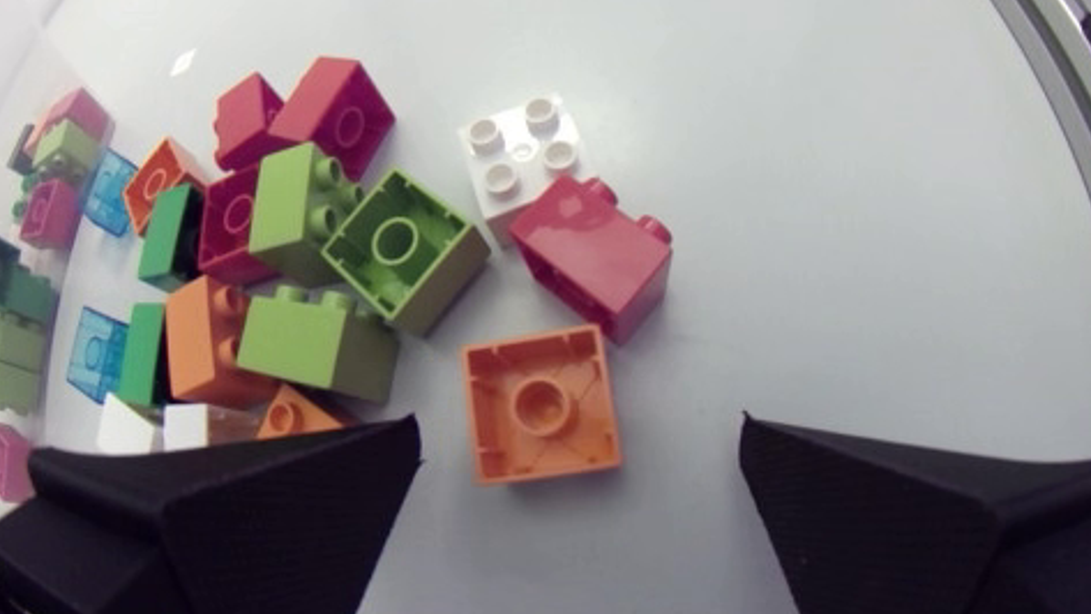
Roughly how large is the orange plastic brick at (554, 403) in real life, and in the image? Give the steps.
Physical size: about 3.2 cm
Opposite edges: (469, 415), (611, 395)
Size in the image = sqrt((611 - 469)^2 + (415 - 395)^2) = 143 px
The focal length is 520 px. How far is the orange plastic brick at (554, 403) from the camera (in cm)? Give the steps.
Distance from the camera = focal length * physical size / size in the image = 520 * 3.2 / 143 = 11.6 cm
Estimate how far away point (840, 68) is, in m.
0.157
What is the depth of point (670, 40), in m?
0.166
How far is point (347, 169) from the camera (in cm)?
15.3
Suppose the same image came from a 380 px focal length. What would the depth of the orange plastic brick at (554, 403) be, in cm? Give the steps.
Distance from the camera = focal length * physical size / size in the image = 380 * 3.2 / 143 = 8.5 cm
